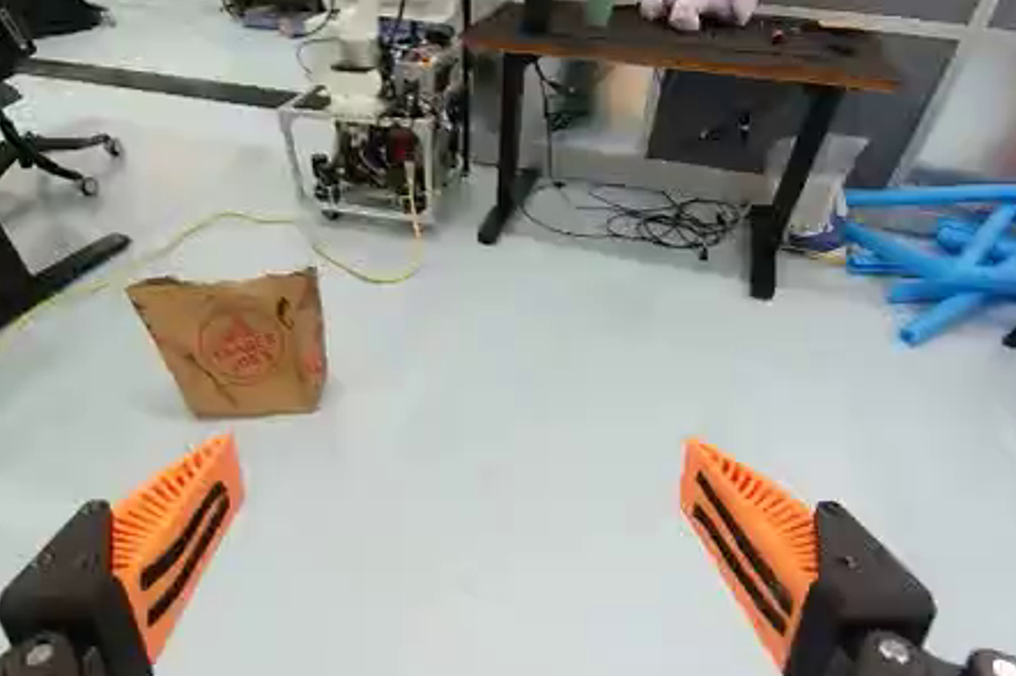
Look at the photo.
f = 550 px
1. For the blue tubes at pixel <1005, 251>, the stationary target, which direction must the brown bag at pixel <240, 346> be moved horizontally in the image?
right
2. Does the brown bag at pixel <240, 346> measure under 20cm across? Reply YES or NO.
NO
